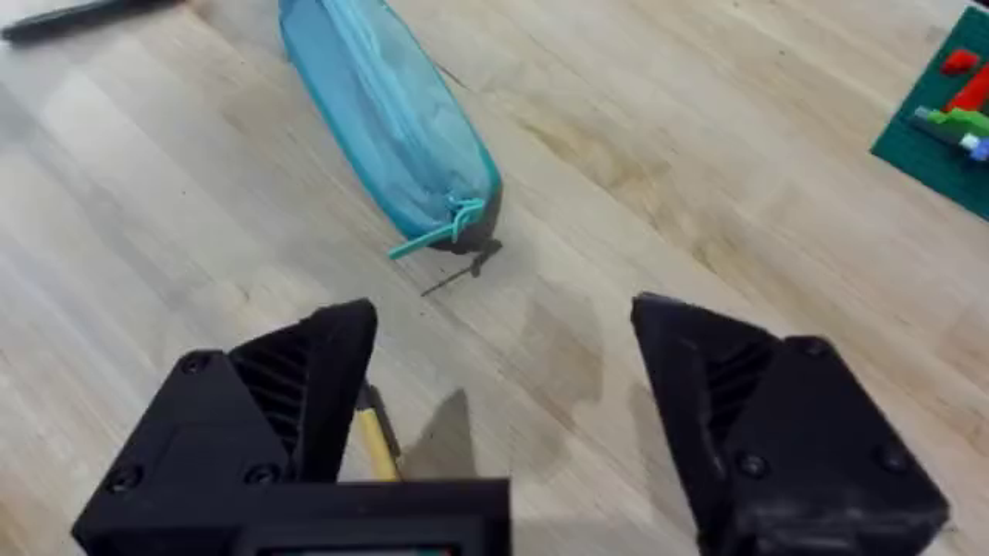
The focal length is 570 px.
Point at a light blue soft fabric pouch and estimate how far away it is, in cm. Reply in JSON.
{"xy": [399, 125], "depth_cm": 31.8}
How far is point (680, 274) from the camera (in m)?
0.36
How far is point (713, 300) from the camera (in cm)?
35.6
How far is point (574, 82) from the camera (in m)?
0.41
